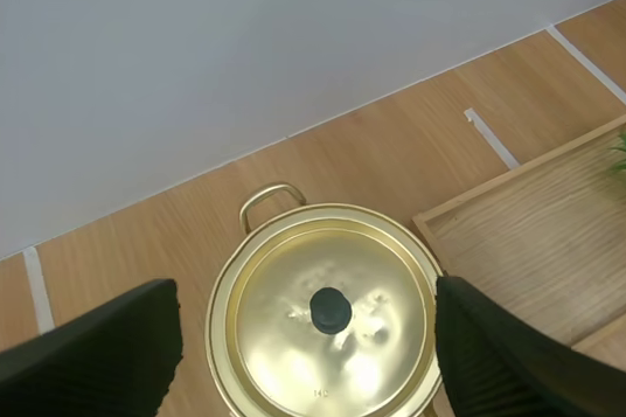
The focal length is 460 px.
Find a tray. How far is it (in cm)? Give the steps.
Position in the image: (574, 248)
Endpoints: (523, 166), (618, 328)
Span in pixels = √((618 − 523)² + (328 − 166)²) = 188 px
Physical span ≈ 15.9 cm
Depth = focal length × physical span ÷ span in pixels = 460 × 15.9 ÷ 188 = 38.9 cm
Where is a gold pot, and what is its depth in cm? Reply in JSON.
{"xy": [319, 329], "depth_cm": 30.7}
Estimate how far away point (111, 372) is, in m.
0.086
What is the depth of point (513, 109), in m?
0.499
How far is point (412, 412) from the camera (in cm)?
28.7
